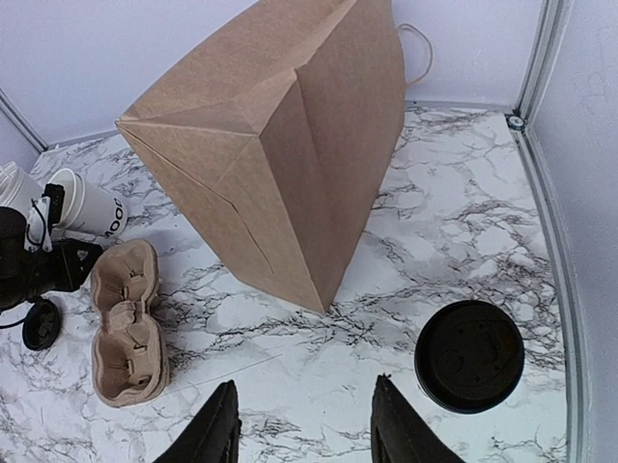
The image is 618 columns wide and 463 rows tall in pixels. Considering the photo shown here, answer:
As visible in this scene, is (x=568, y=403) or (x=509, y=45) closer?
(x=568, y=403)

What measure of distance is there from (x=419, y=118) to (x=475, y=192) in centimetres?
16.6

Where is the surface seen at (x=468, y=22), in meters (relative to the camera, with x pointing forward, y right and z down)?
(0.397, 0.256, -0.315)

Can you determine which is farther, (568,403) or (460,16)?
(460,16)

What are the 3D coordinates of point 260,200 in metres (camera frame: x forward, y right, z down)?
(0.200, -0.025, -0.017)

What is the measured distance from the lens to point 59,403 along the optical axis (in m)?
0.352

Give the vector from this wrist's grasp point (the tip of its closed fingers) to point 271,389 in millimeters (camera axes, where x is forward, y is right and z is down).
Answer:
(240, -33, 122)

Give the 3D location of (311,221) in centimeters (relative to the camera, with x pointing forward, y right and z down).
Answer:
(24.2, 0.7, -0.5)

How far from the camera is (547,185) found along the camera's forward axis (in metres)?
0.424

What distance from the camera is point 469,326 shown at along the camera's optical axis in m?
0.218

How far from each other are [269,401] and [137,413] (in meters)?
0.175

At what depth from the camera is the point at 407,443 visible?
60 millimetres

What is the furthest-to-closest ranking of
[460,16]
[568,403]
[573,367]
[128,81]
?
[128,81] > [460,16] > [573,367] > [568,403]

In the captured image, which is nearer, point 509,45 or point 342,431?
point 342,431

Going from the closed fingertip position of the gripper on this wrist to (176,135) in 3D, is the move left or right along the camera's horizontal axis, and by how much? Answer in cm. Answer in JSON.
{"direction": "left", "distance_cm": 7.2}

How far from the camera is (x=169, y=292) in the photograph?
0.419 metres

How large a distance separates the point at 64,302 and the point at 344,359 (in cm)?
44.9

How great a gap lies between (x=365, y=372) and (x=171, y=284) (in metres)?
0.275

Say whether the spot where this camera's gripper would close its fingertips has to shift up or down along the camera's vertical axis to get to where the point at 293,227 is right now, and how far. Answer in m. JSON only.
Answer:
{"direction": "up", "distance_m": 0.053}

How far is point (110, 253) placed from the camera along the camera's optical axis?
40.8 cm

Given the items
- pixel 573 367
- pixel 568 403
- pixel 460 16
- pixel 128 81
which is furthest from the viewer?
pixel 128 81

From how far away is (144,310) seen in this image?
0.352m

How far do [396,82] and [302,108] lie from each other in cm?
23.5

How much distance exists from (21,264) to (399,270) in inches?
17.61

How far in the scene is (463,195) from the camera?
414mm

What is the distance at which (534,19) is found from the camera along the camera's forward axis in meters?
0.356

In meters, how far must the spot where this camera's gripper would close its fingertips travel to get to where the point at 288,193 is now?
0.124
